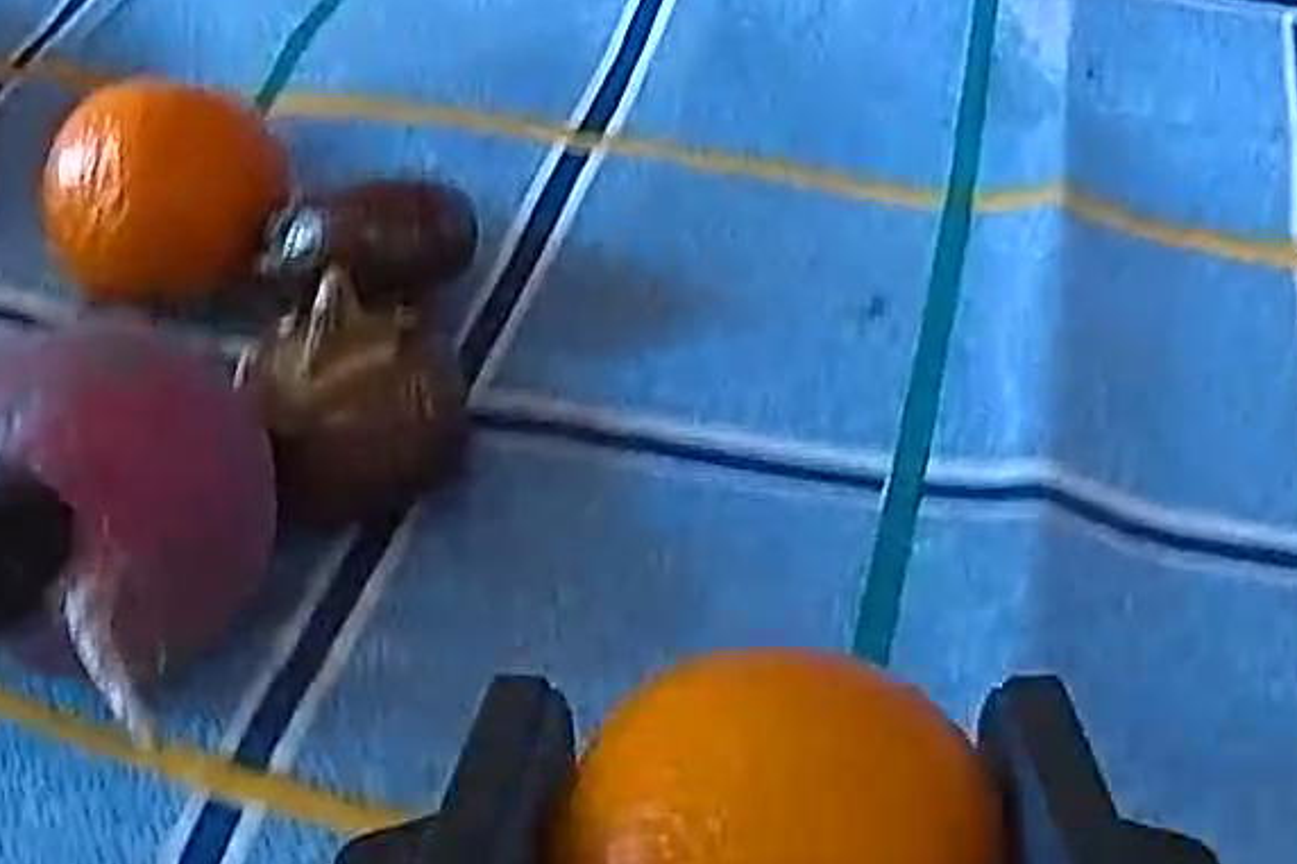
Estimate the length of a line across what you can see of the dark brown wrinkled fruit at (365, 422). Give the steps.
Real size ≈ 3.8 cm
Edge pixels: (322, 279), (392, 511)
Size in the image = sqrt((392 - 322)^2 + (511 - 279)^2) = 242 px
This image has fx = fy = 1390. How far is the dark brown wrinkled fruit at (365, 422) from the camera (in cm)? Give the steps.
Depth = focal length * real size / size in the image = 1390 * 3.8 / 242 = 21.8 cm
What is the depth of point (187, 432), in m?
0.17
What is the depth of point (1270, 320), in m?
0.26
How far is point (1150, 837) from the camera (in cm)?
9.2
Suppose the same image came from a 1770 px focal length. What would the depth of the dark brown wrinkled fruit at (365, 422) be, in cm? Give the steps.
Depth = focal length * real size / size in the image = 1770 * 3.8 / 242 = 27.8 cm
